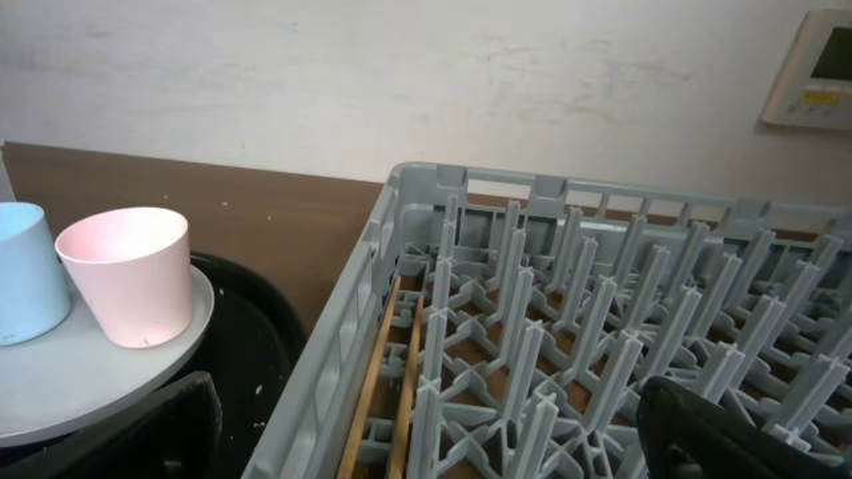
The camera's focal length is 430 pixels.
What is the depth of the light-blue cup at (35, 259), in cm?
31.8
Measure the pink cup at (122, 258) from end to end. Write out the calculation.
Actual size ~ 10.2 cm
Endpoints: (119, 208), (129, 348)
Size in pixels = sqrt((129 - 119)**2 + (348 - 208)**2) = 140 px
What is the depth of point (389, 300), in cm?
36.6
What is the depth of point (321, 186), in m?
0.610
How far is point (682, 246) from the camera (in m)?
0.424
